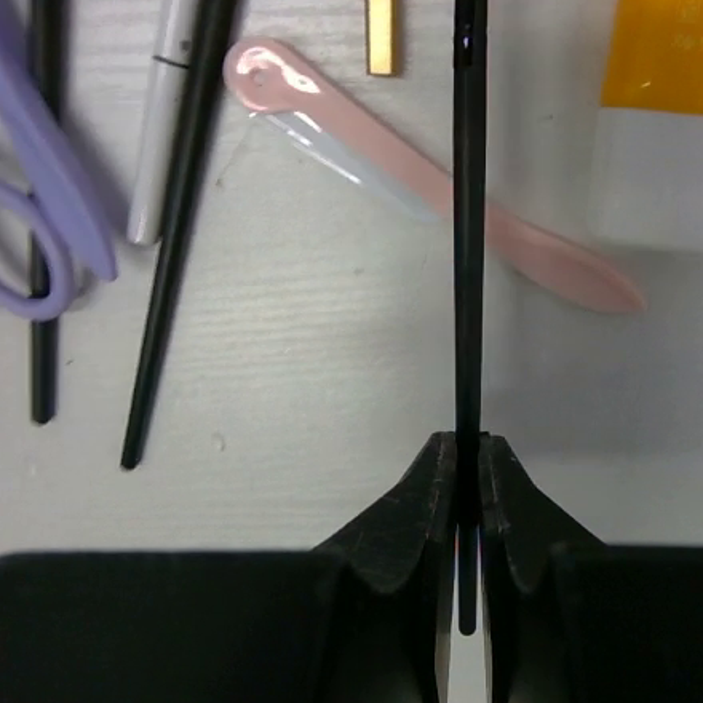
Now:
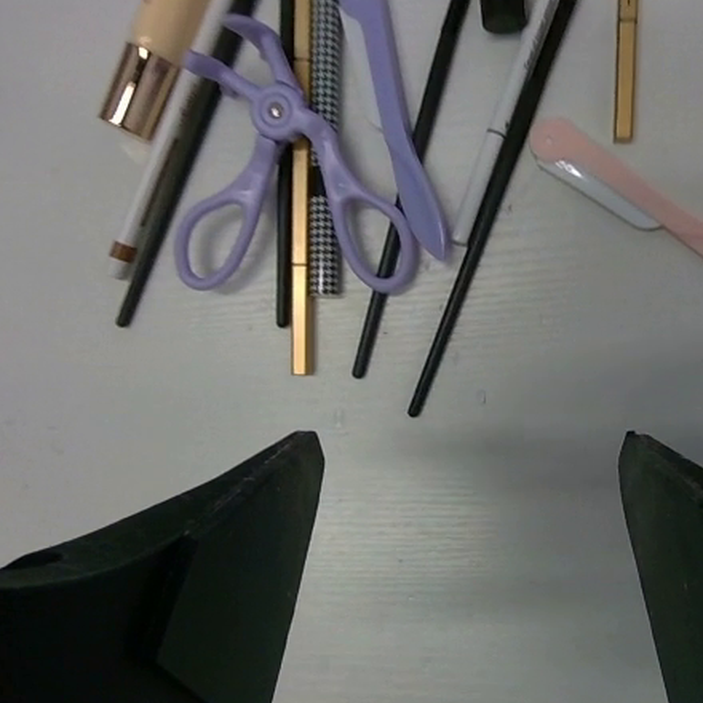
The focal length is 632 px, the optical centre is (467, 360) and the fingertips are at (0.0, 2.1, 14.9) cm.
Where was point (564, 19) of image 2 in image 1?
out of view
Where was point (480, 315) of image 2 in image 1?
[199, 340]
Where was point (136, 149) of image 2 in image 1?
out of view
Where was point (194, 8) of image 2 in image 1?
out of view
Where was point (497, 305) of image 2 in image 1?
[222, 327]
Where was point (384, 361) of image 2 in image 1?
[75, 398]
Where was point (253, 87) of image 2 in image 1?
out of view
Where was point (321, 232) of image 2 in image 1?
out of view
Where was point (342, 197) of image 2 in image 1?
out of view
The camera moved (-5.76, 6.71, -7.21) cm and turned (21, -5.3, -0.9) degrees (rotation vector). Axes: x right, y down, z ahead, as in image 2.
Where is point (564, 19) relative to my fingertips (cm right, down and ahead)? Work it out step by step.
Same point in image 1: out of view, so can't triangulate
Depth ≈ 21.7 cm
Right of the camera = (x - centre x) * depth / focal length = (564 - 467) * 21.7 / 632 = 3.3 cm
Down from the camera = (y - centre y) * depth / focal length = (19 - 360) * 21.7 / 632 = -11.7 cm
From the fingertips = (right, down, depth) - fingertips = (3.3, -11.7, 21.7) - (0.0, 2.1, 14.9) = (3.3, -13.8, 6.8) cm
If I closed now, would that point be between the fingertips? no
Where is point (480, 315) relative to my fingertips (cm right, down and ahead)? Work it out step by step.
Same point in image 1: (199, 340)
Lens distortion: small
With the camera's turn undone = (199, 340) rotated by (-21, 5.3, 0.9) degrees = (252, 573)
Parallax in y = 573 - 315 = 258 px
Pixels from centre = 573 - 360 = 213 px
Depth = (focal length * move down - pixels from centre * move ahead) / parallax = (632 * 6.71 - 213 * (-7.21)) / 258 = (4240.72 - (-1535.73)) / 258 = 5776.45 / 258 = 22.4 cm
Right of the camera = (x - centre x) * depth / focal length = (480 - 467) * 22.4 / 632 = 0.5 cm
Down from the camera = (y - centre y) * depth / focal length = (315 - 360) * 22.4 / 632 = -1.6 cm
From the fingertips = (right, down, depth) - fingertips = (0.5, -1.6, 22.4) - (0.0, 2.1, 14.9) = (0.5, -3.7, 7.5) cm
If I closed now, would that point be between the fingertips? no
